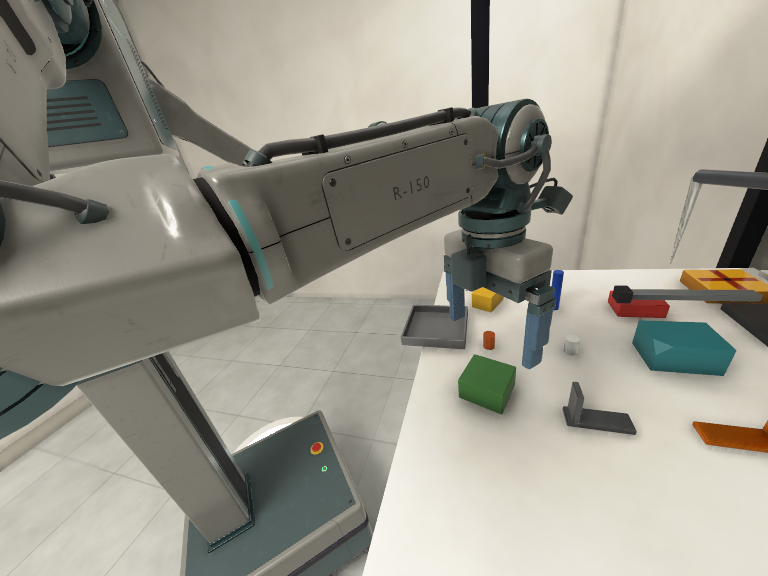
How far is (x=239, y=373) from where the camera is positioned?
1.941 meters

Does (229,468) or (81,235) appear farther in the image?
(229,468)

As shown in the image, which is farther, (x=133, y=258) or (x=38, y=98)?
(x=38, y=98)

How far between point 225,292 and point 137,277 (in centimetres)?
3.2

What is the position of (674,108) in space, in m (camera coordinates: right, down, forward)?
(0.997, -0.616, 1.007)

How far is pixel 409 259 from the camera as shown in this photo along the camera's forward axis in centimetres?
230.8

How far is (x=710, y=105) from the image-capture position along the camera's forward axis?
0.848m

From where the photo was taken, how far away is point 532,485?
353mm

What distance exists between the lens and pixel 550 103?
161.6cm

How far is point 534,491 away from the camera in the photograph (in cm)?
34.7

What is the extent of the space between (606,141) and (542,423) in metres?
1.776

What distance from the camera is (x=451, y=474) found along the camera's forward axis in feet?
1.239

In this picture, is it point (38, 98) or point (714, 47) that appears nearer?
point (38, 98)

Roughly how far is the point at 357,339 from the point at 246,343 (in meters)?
0.882

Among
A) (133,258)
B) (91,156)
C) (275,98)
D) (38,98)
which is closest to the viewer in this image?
(133,258)

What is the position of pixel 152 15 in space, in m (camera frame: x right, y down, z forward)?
(-1.564, -1.841, 1.982)

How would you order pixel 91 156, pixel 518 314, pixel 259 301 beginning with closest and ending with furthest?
pixel 91 156, pixel 518 314, pixel 259 301

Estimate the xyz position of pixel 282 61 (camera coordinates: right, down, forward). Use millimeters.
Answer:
(-655, -1461, 1892)

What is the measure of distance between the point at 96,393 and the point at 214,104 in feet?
7.595

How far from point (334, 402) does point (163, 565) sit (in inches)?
33.17

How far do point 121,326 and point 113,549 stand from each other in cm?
168.2

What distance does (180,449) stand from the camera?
2.309 feet

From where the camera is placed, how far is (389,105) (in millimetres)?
1840
